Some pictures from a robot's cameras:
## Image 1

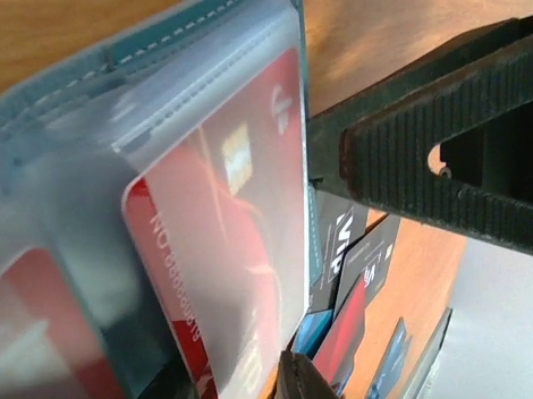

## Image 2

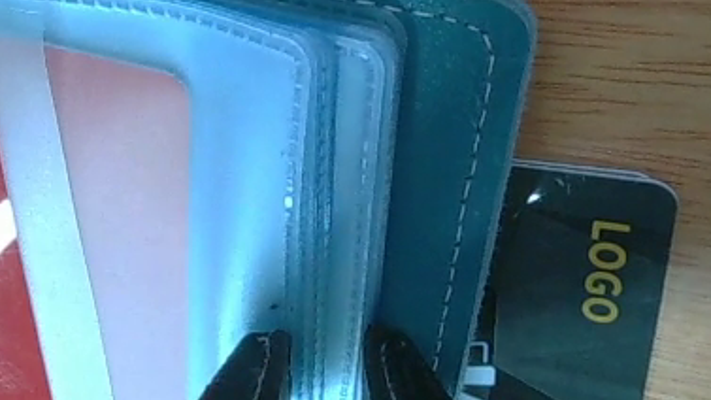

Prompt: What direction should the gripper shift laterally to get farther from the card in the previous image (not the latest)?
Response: Right.

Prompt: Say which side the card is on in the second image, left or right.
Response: Right.

